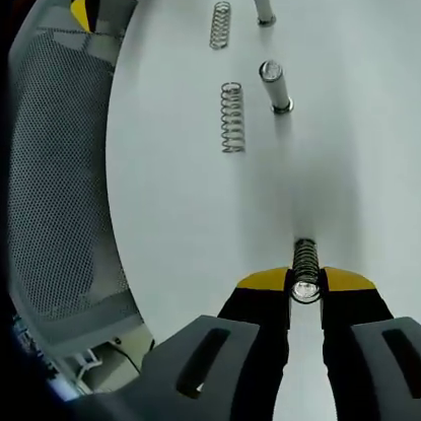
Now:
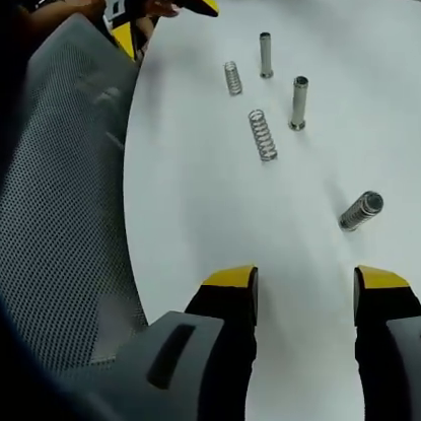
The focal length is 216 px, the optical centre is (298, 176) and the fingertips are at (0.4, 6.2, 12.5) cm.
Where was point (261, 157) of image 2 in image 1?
[224, 146]
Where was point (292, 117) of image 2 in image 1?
[274, 99]
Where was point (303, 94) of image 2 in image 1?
[280, 84]
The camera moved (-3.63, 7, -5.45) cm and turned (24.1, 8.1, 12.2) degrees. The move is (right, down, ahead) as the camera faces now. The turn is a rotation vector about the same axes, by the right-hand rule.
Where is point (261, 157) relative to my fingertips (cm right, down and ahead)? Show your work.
Same point in image 1: (224, 146)
Lens distortion: small
With the camera's turn undone = (224, 146) rotated by (-24.1, -8.1, -12.2) degrees = (188, 262)
Disparity in y = 262 - 157 = 105 px
Pixels from centre = 262 - 176 = 86 px
Depth = (focal length * move down - pixels from centre * move ahead) / disparity = (216 * 7 - 86 * (-5.45)) / 105 = (1512 - (-468.7)) / 105 = 1980.7 / 105 = 18.9 cm
Right of the camera = (x - centre x) * depth / focal length = (261 - 298) * 18.9 / 216 = -3.2 cm
Down from the camera = (y - centre y) * depth / focal length = (157 - 176) * 18.9 / 216 = -1.7 cm
Offset = (right, down, depth) - fingertips = (-3.2, -1.7, 18.9) - (0.4, 6.2, 12.5) = (-3.6, -7.9, 6.4) cm
Between the fingers? no
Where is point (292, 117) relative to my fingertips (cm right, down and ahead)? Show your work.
Same point in image 1: (274, 99)
Lens distortion: small
With the camera's turn undone = (274, 99) rotated by (-24.1, -8.1, -12.2) degrees = (238, 201)
Disparity in y = 201 - 117 = 84 px
Pixels from centre = 201 - 176 = 25 px
Depth = (focal length * move down - pixels from centre * move ahead) / disparity = (216 * 7 - 25 * (-5.45)) / 84 = (1512 - (-136.25)) / 84 = 1648.25 / 84 = 19.6 cm
Right of the camera: about -0.5 cm
Down from the camera: about -5.5 cm
Offset = (right, down, depth) - fingertips = (-0.5, -5.5, 19.6) - (0.4, 6.2, 12.5) = (-0.9, -11.7, 7.1) cm
Between the fingers? no
